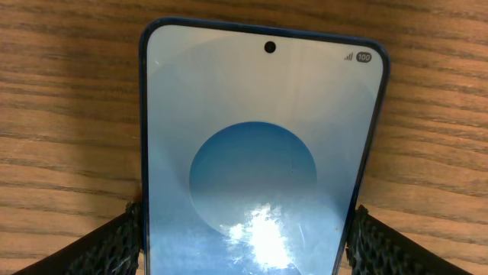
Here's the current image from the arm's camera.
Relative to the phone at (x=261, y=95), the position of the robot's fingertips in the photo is lower.
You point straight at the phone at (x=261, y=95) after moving 0.6 centimeters to the right and 5.1 centimeters up.
